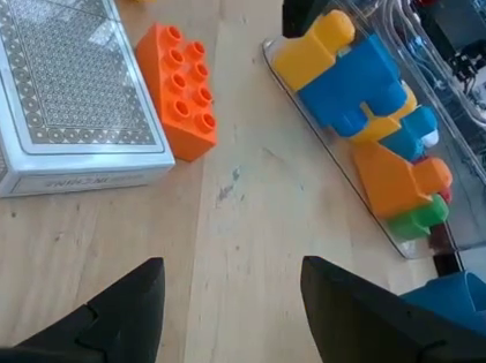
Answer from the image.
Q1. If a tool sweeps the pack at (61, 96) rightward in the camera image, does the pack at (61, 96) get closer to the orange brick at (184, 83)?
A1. Yes.

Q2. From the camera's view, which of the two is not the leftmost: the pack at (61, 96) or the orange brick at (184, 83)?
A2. The orange brick.

